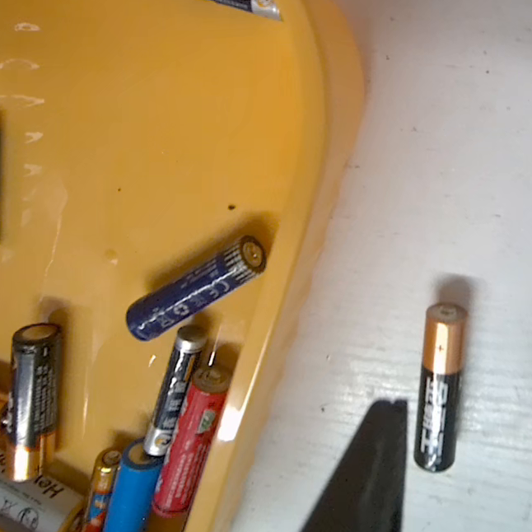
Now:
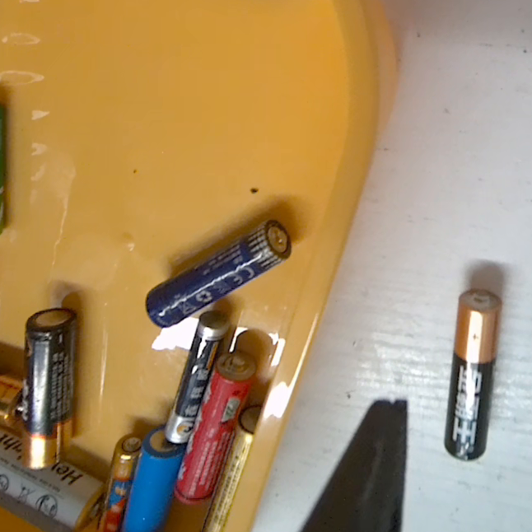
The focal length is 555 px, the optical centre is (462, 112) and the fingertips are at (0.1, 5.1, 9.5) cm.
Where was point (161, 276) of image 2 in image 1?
[141, 291]
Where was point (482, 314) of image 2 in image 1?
[447, 326]
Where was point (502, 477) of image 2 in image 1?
[473, 490]
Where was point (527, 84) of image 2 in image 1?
[490, 102]
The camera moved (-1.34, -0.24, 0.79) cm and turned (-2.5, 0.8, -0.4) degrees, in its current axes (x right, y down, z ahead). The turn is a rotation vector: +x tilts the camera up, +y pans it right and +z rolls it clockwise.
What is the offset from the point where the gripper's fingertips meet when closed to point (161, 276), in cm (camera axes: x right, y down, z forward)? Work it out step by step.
Same point in image 1: (141, 291)
Lens distortion: small
Corrected for the turn = (141, 291) rotated by (2.5, -0.8, 0.4) degrees = (134, 264)
Shift in x = 134 - 161 = -27 px
Pixels from centre = 134 - 462 = -328 px
Depth = (focal length * move right - pixels from centre * move ahead) / shift = (555 * (-1.34) - (-328) * 0.79) / (-27) = (-743.7 - (-259.12)) / (-27) = -484.58 / (-27) = 17.9 cm
Right of the camera ≈ -9.7 cm
Down from the camera ≈ 5.0 cm
Offset = (right, down, depth) - fingertips = (-9.7, 5.0, 17.9) - (0.1, 5.1, 9.5) = (-9.8, -0.1, 8.4) cm
Is that point where the fingertips would close? no
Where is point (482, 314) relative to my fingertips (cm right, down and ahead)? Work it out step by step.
Same point in image 1: (447, 326)
Lens distortion: small
Corrected for the turn = (447, 326) rotated by (2.5, -0.8, 0.4) degrees = (438, 299)
Shift in x = 438 - 482 = -44 px
Pixels from centre = 438 - 462 = -24 px
Depth = (focal length * move right - pixels from centre * move ahead) / shift = (555 * (-1.34) - (-24) * 0.79) / (-44) = (-743.7 - (-18.96)) / (-44) = -724.74 / (-44) = 16.5 cm
Right of the camera ≈ 0.6 cm
Down from the camera ≈ 5.6 cm
Offset = (right, down, depth) - fingertips = (0.6, 5.6, 16.5) - (0.1, 5.1, 9.5) = (0.5, 0.5, 7.0) cm
Is that point where the fingertips would close? no
